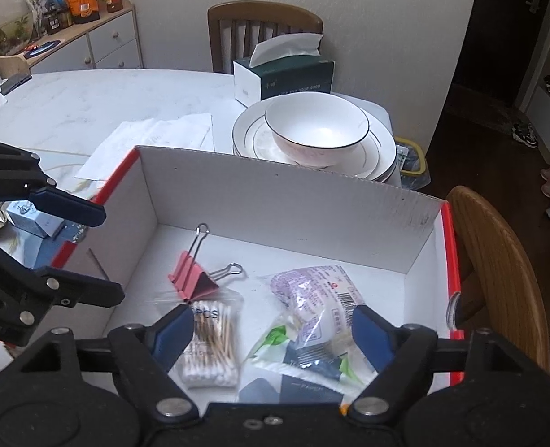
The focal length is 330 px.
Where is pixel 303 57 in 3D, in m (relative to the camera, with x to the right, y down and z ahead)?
(0.046, -0.276, 0.504)

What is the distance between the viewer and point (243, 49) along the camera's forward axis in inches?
46.53

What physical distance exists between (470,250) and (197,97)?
1.669 feet

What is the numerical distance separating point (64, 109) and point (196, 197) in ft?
1.55

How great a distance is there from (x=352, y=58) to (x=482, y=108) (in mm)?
1790

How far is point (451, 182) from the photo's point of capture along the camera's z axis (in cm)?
162.5

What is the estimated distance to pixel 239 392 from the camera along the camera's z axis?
0.23 meters

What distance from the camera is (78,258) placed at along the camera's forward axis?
0.22 m

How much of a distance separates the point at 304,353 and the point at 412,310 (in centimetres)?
11.7

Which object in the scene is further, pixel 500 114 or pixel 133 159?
pixel 500 114

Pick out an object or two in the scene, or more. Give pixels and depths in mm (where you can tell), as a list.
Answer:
- green tissue box (286, 79): 486 mm
- pink binder clip (194, 279): 280 mm
- purple snack packet (317, 294): 245 mm
- small blue box (32, 216)
- green-and-grey tissue pack (308, 357): 223 mm

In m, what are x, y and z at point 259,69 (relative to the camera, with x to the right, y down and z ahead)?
(-0.023, -0.235, 0.471)

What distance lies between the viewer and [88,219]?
20.6 centimetres

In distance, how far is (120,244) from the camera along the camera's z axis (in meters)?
0.28

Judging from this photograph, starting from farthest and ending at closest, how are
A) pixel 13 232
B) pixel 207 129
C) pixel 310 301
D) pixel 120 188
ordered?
pixel 207 129
pixel 13 232
pixel 120 188
pixel 310 301

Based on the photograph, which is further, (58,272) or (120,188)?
(120,188)

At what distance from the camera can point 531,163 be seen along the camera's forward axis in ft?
5.99

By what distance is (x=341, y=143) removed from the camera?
371 millimetres
